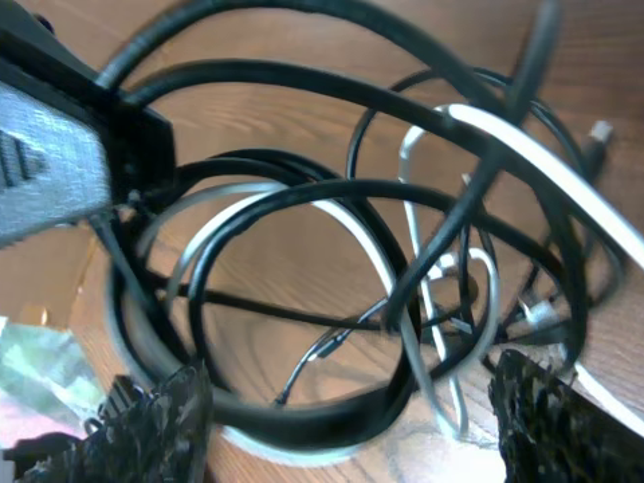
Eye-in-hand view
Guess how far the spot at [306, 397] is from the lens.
roughly 383mm
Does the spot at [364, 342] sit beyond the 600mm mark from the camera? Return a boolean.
false
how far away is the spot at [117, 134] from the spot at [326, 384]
roughly 324mm
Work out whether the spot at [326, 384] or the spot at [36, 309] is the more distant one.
the spot at [36, 309]
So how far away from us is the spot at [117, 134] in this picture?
roughly 83mm
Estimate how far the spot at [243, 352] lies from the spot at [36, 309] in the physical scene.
roughly 641mm
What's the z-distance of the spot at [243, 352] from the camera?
roughly 464mm
